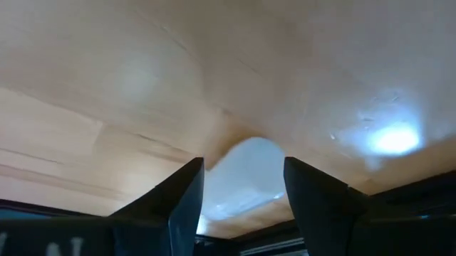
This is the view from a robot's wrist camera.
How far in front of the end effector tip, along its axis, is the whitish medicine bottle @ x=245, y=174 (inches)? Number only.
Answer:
0.8
